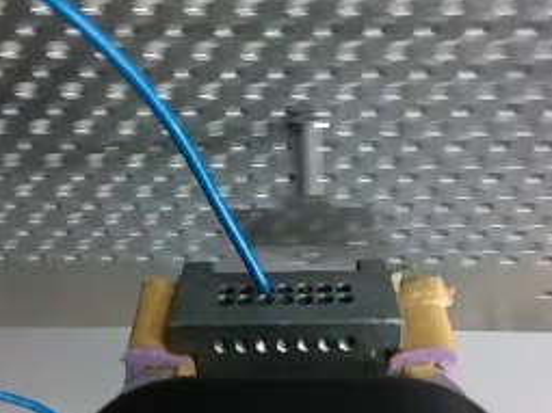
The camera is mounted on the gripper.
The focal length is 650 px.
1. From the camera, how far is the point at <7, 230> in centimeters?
35.1 centimetres
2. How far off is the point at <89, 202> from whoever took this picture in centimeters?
33.6 centimetres
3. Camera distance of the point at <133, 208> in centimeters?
33.8 centimetres
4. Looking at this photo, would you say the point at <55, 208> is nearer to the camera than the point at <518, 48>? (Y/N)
N
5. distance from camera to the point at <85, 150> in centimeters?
31.0 centimetres
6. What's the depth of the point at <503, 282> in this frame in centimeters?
36.8 centimetres
